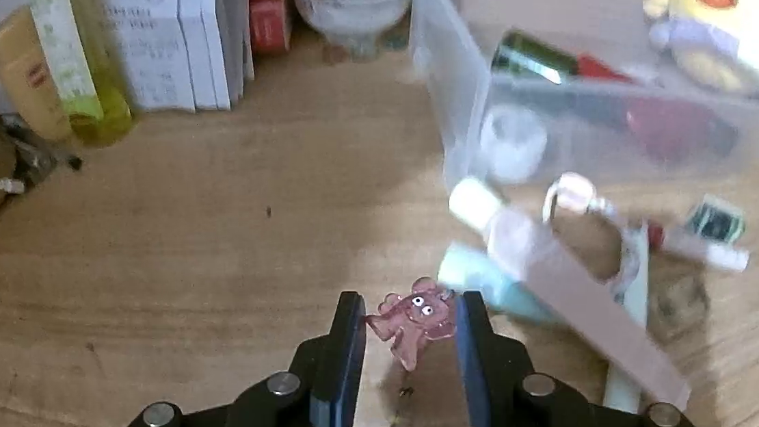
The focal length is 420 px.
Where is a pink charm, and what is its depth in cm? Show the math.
Pixel: (422, 317)
Edge pixels: (391, 340), (450, 290)
Span in pixels = √((450 - 391)² + (340 - 290)²) = 77 px
Real span ≈ 2.4 cm
Distance from the camera = focal length × real span / span in pixels = 420 × 2.4 / 77 = 13.1 cm
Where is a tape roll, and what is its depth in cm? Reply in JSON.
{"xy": [513, 132], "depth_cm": 19.2}
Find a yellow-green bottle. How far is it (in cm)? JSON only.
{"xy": [91, 73], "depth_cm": 19.4}
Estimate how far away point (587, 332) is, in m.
0.148
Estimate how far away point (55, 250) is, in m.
0.172
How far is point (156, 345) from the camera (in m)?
0.152
